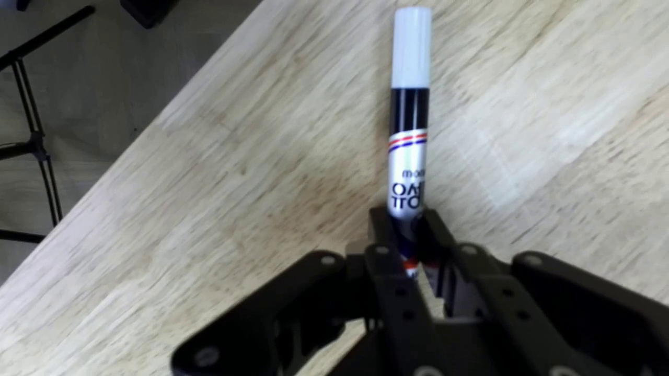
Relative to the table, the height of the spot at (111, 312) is 0 inches.
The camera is 6 inches above the table.
